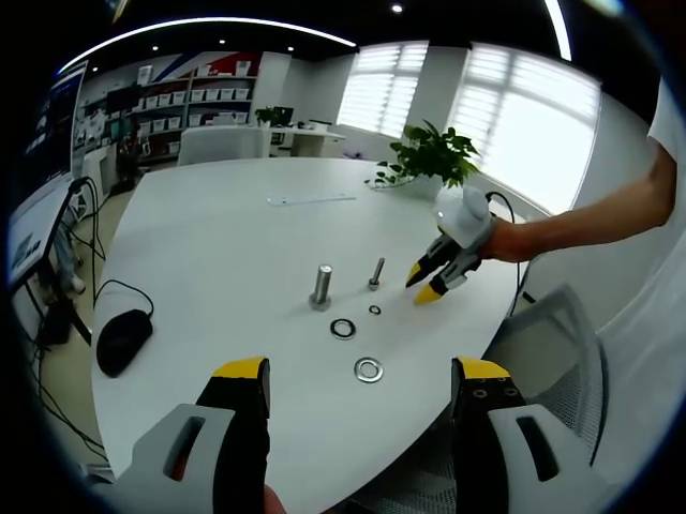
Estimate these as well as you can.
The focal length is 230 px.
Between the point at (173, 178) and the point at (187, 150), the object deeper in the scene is the point at (187, 150).
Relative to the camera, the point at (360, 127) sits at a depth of 3.42 metres.
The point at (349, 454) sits 0.17 metres from the camera.
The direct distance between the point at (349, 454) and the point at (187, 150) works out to 1.25 metres.
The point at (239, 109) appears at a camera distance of 3.12 metres.
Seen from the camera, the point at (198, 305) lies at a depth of 0.27 metres.
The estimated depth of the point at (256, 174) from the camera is 0.78 metres.
